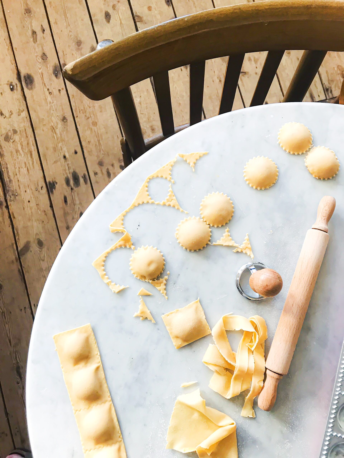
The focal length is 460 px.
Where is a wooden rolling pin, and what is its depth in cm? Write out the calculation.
Pixel: (296, 303)
Endpoints: (263, 410), (329, 197)
Size in the image = √((329 − 263)² + (410 − 197)²) = 223 px
Real size ≈ 38.7 cm
Distance = focal length × real size / size in the image = 460 × 38.7 / 223 = 79.8 cm
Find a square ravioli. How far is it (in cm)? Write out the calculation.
Pixel: (186, 324)
Endpoints: (169, 335), (203, 313)
Size in the image = √((203 − 169)² + (335 − 313)²) = 40 px
Real size ≈ 7.1 cm
Distance = focal length × real size / size in the image = 460 × 7.1 / 40 = 81.7 cm
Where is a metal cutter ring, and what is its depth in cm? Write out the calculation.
Pixel: (252, 271)
Endpoints: (247, 298), (249, 262)
Size in the image = √((249 − 247)² + (298 − 262)²) = 36 px
Real size ≈ 6.6 cm
Distance = focal length × real size / size in the image = 460 × 6.6 / 36 = 84.3 cm
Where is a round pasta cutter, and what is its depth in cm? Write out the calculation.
Pixel: (258, 281)
Endpoints: (236, 277), (282, 285)
Size in the image = √((282 − 236)² + (285 − 277)²) = 47 px
Real size ≈ 7.8 cm
Distance = focal length × real size / size in the image = 460 × 7.8 / 47 = 76.3 cm
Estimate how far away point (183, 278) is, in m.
0.83
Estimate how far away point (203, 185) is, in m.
0.86
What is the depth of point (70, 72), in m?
0.72
